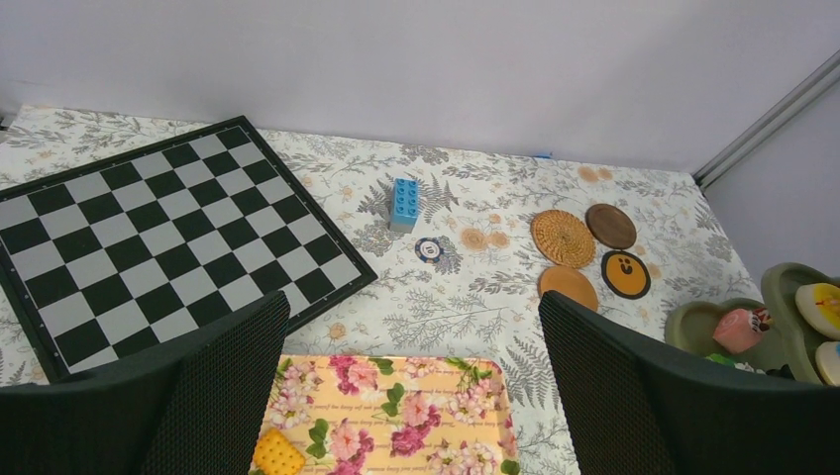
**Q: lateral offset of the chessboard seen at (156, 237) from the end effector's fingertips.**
My estimate is 29.8 cm to the left.

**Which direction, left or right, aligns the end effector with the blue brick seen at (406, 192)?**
That's left.

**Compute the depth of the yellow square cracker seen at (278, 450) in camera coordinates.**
Maybe 40.0 cm.

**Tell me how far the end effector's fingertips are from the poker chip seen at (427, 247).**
Looks like 43.7 cm.

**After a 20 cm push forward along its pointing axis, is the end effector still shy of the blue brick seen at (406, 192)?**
Yes

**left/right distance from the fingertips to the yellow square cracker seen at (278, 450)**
Just about 13.3 cm to the left.

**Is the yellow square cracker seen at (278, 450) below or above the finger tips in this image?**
In the image, the yellow square cracker seen at (278, 450) is below the finger tips.

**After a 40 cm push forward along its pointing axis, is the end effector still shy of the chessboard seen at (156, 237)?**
No

